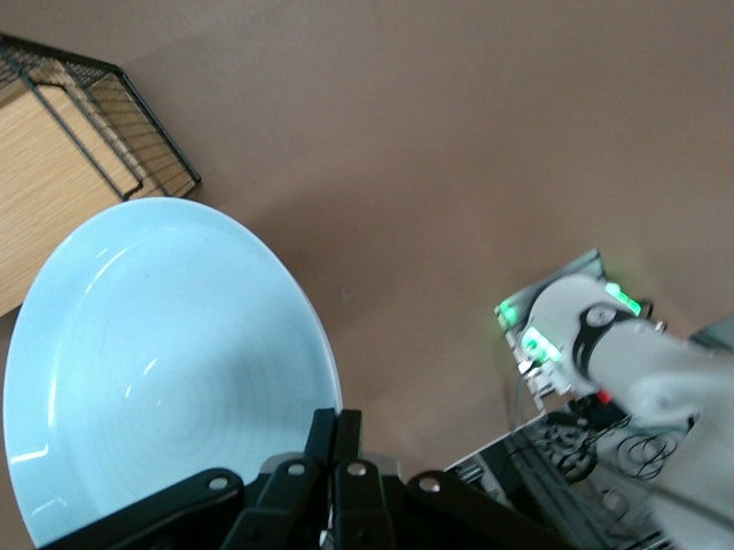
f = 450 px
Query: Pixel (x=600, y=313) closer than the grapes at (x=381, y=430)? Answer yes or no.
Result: The camera can't see the grapes from here.
Query: Locate the light-blue plate and estimate the distance from the camera (centimeters).
Result: (x=161, y=367), 19.8 cm
